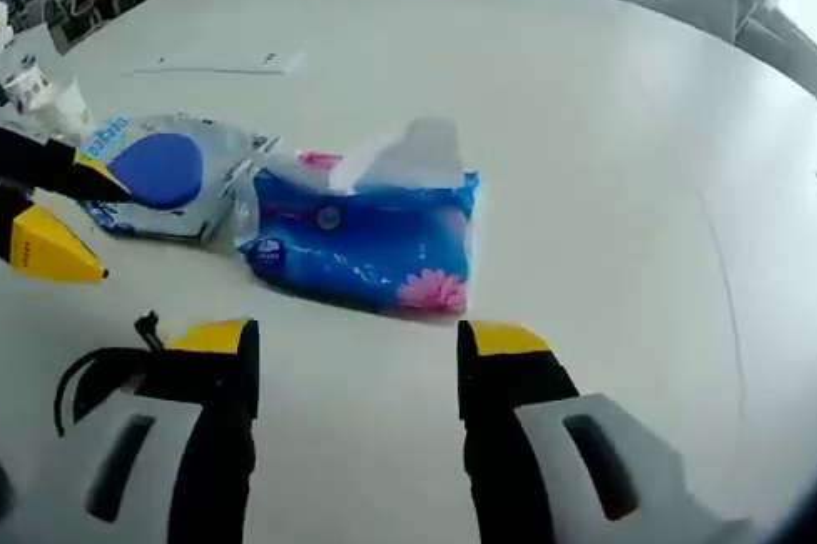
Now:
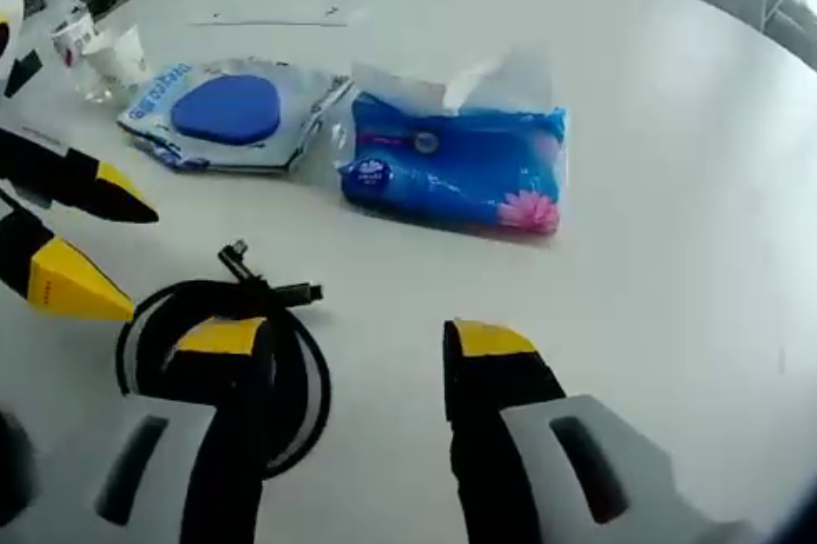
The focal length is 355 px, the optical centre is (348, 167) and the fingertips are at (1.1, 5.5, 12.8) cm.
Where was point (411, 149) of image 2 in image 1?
[314, 225]
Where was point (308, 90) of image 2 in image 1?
[230, 152]
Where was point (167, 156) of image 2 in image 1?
[101, 217]
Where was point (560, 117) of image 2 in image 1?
[470, 190]
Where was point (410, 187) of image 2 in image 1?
[306, 267]
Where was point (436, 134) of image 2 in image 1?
[340, 209]
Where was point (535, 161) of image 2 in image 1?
[440, 237]
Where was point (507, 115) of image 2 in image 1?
[407, 192]
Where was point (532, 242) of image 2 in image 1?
[437, 321]
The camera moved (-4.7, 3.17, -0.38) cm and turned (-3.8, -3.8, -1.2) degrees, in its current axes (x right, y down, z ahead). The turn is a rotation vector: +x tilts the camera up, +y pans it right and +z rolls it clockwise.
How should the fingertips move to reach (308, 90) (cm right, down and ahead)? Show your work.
Match in image 1: (230, 152)
Lens distortion: too large to triangulate
Estimated depth ≈ 30.2 cm
Right of the camera ≈ -3.5 cm
Down from the camera ≈ -6.7 cm
Offset = (right, down, depth) - fingertips = (-3.5, -6.7, 30.2) - (1.1, 5.5, 12.8) = (-4.6, -12.2, 17.4) cm
Between the fingers? no
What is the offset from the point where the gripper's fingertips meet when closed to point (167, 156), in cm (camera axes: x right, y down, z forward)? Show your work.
Match in image 1: (101, 217)
Lens distortion: too large to triangulate
Estimated depth ≈ 27.1 cm
Right of the camera ≈ -15.2 cm
Down from the camera ≈ -1.0 cm
Offset = (right, down, depth) - fingertips = (-15.2, -1.0, 27.1) - (1.1, 5.5, 12.8) = (-16.3, -6.5, 14.3) cm
Between the fingers? no
